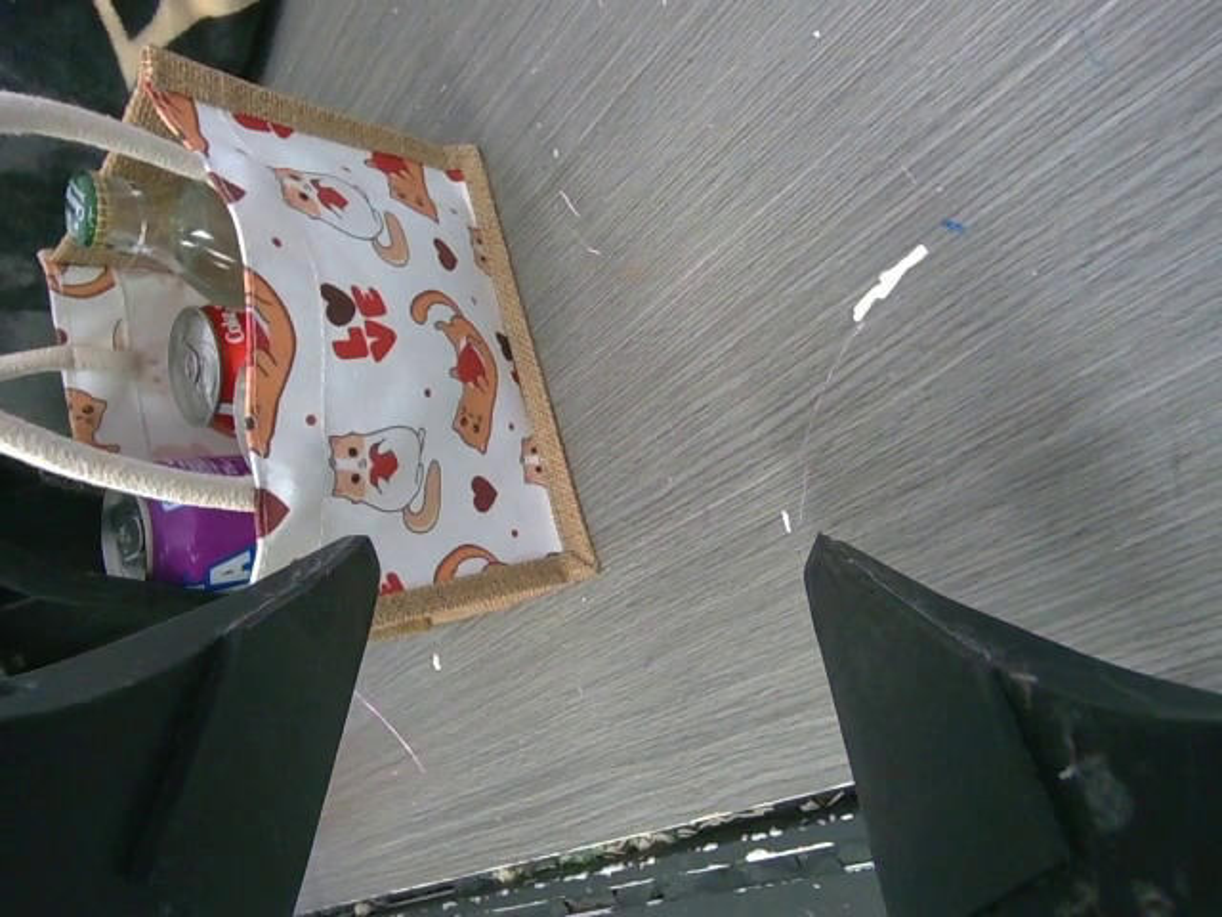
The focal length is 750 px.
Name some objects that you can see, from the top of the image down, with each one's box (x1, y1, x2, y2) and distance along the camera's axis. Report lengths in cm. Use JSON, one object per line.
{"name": "cat print tote bag", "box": [0, 50, 596, 636], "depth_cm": 28.0}
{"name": "clear glass bottle", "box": [65, 172, 244, 309], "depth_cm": 27.5}
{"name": "red soda can", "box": [168, 306, 248, 436], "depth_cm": 32.4}

